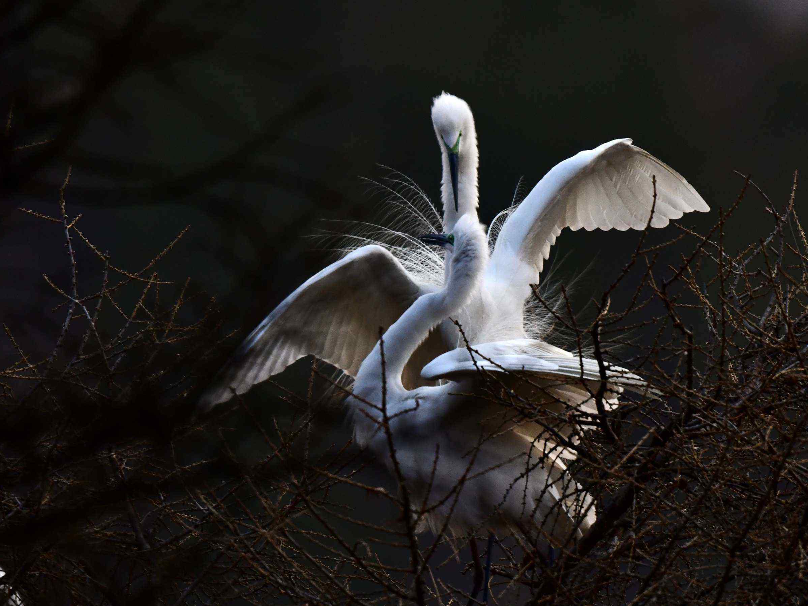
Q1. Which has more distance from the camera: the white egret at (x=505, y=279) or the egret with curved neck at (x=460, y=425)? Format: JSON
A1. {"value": "white egret"}

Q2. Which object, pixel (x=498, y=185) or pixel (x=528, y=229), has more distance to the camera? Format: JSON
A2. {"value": "pixel (x=498, y=185)"}

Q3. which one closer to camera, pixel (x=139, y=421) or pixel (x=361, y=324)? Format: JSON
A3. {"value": "pixel (x=139, y=421)"}

